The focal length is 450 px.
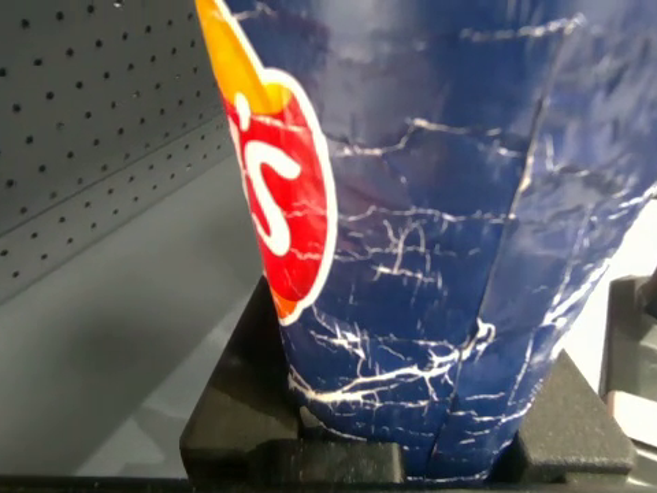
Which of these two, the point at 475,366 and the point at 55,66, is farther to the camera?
the point at 55,66

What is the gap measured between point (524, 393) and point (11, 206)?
36.9 centimetres

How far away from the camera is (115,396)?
0.31 meters

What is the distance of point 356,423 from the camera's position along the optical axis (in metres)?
0.07

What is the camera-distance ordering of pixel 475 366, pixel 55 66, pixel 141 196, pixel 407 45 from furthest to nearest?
pixel 141 196, pixel 55 66, pixel 475 366, pixel 407 45

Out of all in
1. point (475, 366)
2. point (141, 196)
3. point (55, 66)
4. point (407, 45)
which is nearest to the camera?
point (407, 45)

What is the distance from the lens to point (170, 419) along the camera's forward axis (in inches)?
11.87

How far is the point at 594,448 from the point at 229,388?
5.8 cm

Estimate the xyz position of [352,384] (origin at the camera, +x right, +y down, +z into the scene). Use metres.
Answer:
(0.003, 0.019, 0.061)

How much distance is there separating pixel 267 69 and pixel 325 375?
4.1 centimetres

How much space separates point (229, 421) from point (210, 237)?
0.39 metres

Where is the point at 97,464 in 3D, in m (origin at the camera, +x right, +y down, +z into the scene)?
(-0.141, 0.133, 0.274)

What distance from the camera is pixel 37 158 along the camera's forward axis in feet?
1.08

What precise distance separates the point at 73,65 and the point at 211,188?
7.62 inches

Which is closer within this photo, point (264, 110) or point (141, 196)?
point (264, 110)

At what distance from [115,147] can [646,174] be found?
1.375 feet

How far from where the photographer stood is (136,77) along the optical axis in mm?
387

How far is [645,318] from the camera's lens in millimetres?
497

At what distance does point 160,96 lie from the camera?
423mm

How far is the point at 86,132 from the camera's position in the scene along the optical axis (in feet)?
1.18

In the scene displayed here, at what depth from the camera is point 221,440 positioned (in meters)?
0.07

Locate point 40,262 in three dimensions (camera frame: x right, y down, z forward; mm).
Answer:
(-229, 13, 361)
